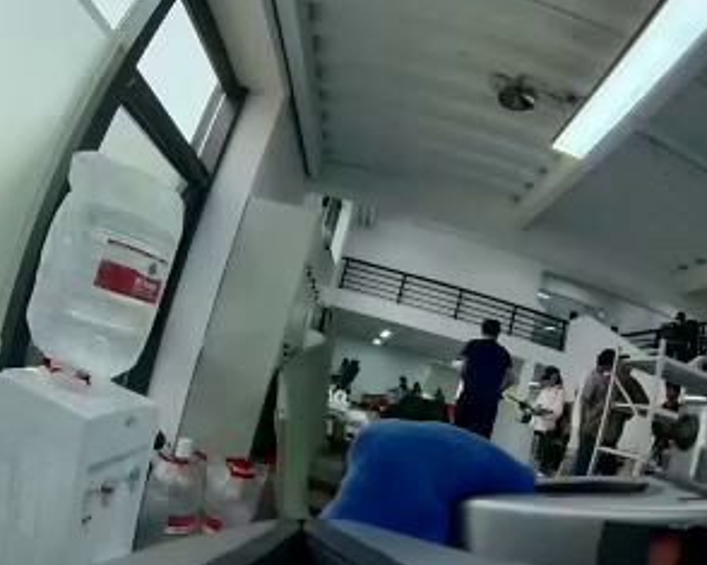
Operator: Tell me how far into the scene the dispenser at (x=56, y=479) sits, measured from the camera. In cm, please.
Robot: Measured from the camera, the dispenser at (x=56, y=479) is 47.1 cm away.
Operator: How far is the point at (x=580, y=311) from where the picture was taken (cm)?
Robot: The point at (x=580, y=311) has a depth from the camera of 513.3 cm.
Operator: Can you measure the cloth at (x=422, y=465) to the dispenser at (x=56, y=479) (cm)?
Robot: The straight-line distance between the cloth at (x=422, y=465) and the dispenser at (x=56, y=479) is 72.5 cm.
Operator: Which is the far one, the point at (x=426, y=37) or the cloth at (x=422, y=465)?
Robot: Between the point at (x=426, y=37) and the cloth at (x=422, y=465), the object deeper in the scene is the point at (x=426, y=37).
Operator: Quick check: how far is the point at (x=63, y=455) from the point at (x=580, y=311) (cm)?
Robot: The point at (x=63, y=455) and the point at (x=580, y=311) sit about 609.9 cm from each other.
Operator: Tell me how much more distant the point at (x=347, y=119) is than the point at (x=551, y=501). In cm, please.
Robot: From the camera, the point at (x=347, y=119) is more distant than the point at (x=551, y=501) by 269.9 cm.
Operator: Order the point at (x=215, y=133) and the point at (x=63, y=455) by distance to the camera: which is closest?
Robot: The point at (x=215, y=133) and the point at (x=63, y=455) differ in depth, and the closer of them is the point at (x=63, y=455).
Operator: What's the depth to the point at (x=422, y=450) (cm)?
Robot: The range from the camera to the point at (x=422, y=450) is 12.9 cm.
